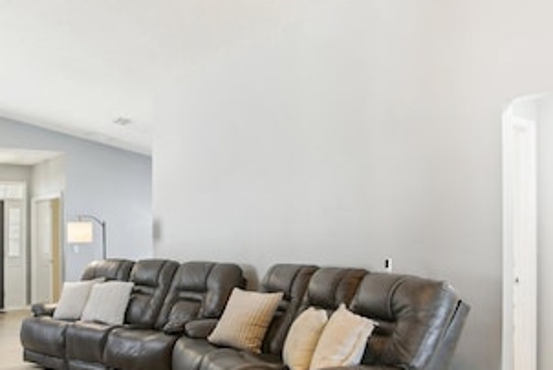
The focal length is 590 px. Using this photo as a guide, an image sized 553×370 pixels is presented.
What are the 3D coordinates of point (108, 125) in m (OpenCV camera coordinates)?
(-2.28, -0.78, 7.95)

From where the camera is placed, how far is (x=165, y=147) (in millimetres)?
6296

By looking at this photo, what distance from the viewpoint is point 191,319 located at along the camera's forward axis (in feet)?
14.9

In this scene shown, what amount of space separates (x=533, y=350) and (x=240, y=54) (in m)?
3.36

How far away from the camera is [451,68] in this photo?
11.7ft

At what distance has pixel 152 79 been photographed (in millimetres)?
6238

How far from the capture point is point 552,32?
10.3 ft

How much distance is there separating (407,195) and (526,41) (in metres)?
1.06

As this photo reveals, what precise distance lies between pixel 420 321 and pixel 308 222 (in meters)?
1.73

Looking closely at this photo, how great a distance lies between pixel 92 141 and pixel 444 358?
745 centimetres

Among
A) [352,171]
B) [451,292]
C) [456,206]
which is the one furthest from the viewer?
[352,171]

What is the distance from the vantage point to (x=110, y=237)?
906 centimetres

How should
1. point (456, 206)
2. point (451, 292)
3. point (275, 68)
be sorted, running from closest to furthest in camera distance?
point (451, 292) → point (456, 206) → point (275, 68)

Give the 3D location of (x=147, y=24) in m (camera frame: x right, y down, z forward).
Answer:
(-1.07, -1.30, 4.93)

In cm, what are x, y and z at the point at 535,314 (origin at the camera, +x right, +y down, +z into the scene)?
(182, 92, 415)

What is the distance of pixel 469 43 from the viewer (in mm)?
3507

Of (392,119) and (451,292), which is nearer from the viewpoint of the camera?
(451,292)

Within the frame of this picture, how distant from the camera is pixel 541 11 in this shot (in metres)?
3.20

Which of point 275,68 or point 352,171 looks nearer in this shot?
point 352,171

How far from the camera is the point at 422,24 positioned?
3.75 meters

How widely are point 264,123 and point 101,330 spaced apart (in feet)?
7.13

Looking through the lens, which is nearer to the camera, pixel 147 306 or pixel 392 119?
pixel 392 119

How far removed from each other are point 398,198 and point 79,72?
3891 millimetres
